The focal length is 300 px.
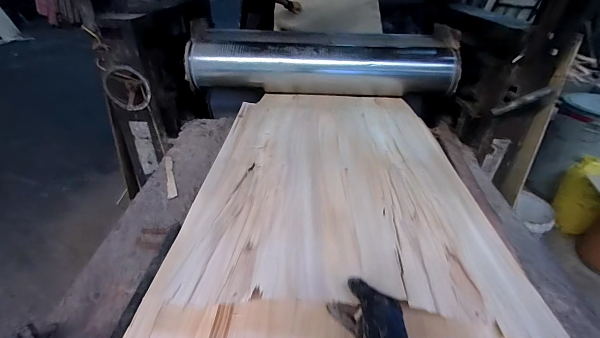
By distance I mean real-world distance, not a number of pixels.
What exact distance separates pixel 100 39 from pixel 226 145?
1.806 feet

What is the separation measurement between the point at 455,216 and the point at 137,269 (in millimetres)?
746

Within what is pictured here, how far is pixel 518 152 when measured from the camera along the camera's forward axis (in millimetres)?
1226

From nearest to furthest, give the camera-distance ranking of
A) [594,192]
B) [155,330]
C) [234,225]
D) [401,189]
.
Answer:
[155,330], [234,225], [401,189], [594,192]

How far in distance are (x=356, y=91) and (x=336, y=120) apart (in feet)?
1.052

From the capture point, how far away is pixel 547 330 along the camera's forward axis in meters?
0.487

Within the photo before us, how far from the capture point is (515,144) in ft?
4.022

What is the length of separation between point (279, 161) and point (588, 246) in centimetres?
180.1

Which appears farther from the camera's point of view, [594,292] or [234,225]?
[594,292]

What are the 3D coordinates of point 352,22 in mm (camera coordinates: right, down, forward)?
(437, -1227, 2545)

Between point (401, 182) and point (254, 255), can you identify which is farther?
point (401, 182)

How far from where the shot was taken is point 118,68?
40.19 inches

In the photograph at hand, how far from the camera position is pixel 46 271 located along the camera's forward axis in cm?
163.0

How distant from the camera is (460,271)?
1.723 feet

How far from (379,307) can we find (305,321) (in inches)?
5.63

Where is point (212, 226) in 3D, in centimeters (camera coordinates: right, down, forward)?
(-17.4, 11.5, 60.5)

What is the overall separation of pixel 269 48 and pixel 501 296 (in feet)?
3.583

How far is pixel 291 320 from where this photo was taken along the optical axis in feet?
1.581

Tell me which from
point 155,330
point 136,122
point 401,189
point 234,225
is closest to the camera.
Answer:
point 155,330

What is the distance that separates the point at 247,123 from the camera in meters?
1.070

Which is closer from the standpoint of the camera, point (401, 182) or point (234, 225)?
point (234, 225)

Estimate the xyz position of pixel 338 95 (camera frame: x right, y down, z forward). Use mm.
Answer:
(166, -313, 1300)

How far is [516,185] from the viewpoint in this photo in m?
1.259
